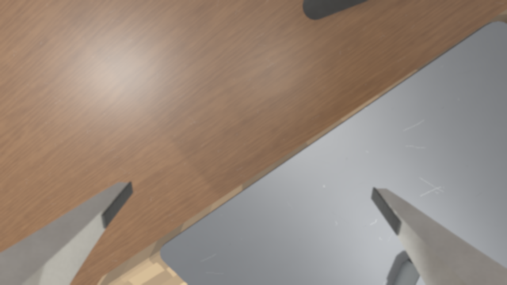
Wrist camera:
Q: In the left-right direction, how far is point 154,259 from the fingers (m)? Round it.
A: left 0.08 m
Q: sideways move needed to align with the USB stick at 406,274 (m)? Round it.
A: right 0.12 m
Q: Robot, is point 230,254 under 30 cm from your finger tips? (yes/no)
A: yes
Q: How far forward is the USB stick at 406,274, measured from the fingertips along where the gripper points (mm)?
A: ~81 mm
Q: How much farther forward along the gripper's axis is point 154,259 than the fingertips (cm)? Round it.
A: ~9 cm
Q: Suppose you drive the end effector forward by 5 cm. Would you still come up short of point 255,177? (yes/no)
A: yes
